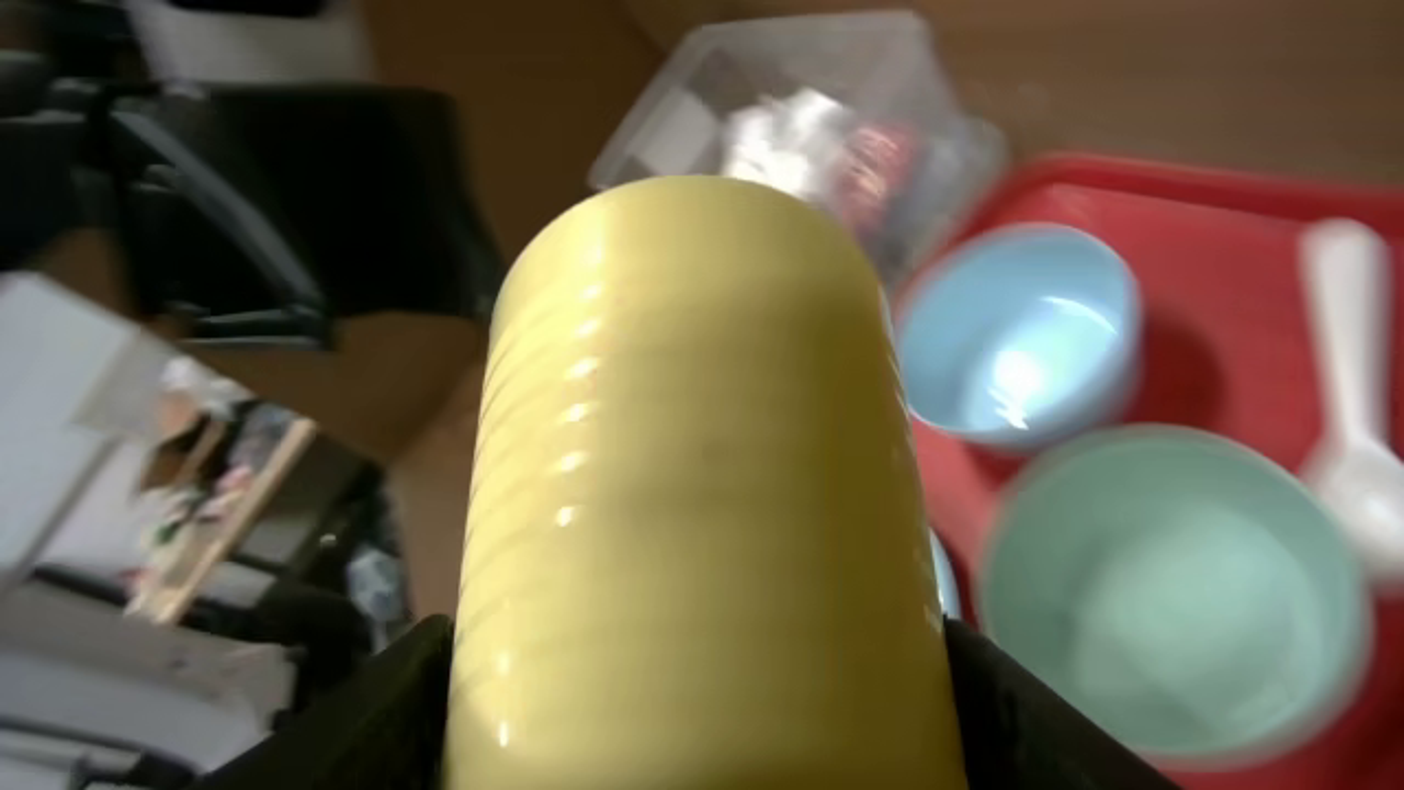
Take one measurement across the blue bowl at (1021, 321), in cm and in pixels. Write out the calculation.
Actual span ≈ 11.6 cm
Edges: (1017, 227), (1017, 450)
Span in the image = 450 - 227 = 223 px
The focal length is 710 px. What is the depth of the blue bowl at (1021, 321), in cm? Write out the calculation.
Distance = focal length * actual span / span in the image = 710 * 11.6 / 223 = 36.9 cm
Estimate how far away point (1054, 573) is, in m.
0.311
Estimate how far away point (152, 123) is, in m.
0.167
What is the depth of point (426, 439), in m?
0.919
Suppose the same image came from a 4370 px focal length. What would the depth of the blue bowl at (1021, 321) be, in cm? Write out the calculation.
Distance = focal length * actual span / span in the image = 4370 * 11.6 / 223 = 227.3 cm
